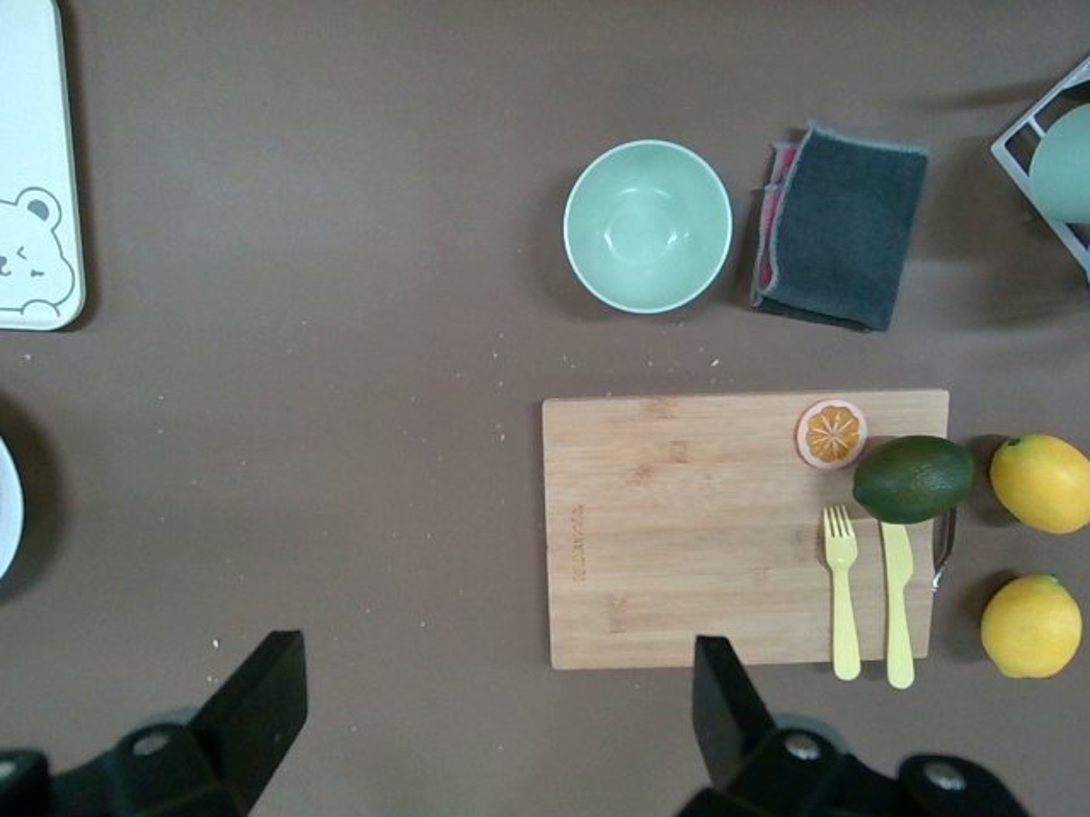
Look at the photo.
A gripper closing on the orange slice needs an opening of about 6 centimeters.
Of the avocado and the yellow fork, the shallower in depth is the avocado.
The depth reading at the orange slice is 53 centimeters.
